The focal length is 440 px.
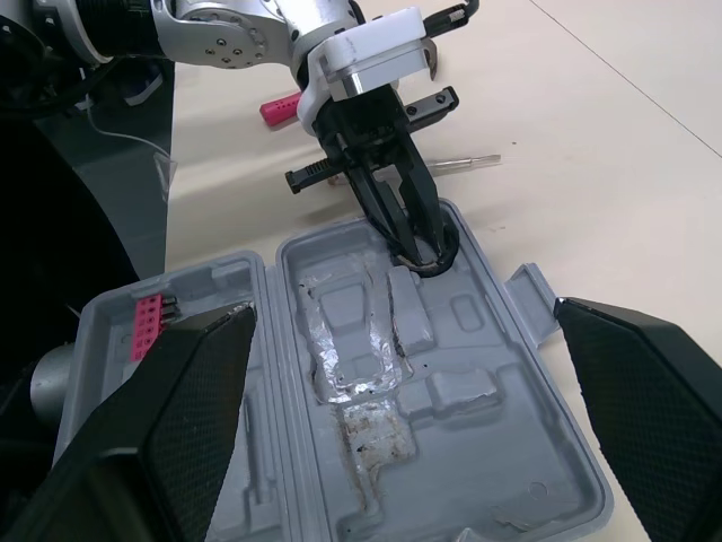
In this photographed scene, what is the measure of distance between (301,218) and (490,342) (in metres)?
0.16

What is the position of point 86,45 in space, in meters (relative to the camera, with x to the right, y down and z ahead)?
(-0.168, -0.139, 0.269)

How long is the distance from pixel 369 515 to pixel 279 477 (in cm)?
4.3

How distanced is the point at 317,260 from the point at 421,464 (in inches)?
5.50

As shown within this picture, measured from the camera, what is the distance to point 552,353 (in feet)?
0.74

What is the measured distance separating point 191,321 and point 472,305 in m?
0.19

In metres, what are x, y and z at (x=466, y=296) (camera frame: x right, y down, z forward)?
(0.060, 0.013, 0.250)

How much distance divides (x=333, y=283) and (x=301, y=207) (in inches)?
3.30

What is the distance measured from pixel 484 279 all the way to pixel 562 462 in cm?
10.0

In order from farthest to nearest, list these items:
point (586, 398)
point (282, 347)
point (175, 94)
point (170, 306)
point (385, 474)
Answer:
point (175, 94) → point (170, 306) → point (282, 347) → point (385, 474) → point (586, 398)

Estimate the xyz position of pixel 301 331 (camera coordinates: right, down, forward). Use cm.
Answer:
(-3.4, 3.4, 25.5)

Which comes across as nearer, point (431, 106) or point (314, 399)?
point (314, 399)

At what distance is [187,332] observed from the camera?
7.5 centimetres

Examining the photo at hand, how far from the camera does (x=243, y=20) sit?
26.2cm

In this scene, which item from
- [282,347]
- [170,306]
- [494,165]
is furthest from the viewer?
[494,165]

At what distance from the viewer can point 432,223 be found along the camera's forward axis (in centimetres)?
26.3

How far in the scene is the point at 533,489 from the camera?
0.612ft

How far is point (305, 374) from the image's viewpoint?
0.24 m

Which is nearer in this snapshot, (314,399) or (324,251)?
(314,399)

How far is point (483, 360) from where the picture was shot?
0.22 metres

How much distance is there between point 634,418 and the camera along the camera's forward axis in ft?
0.24

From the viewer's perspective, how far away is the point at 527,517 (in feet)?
0.59
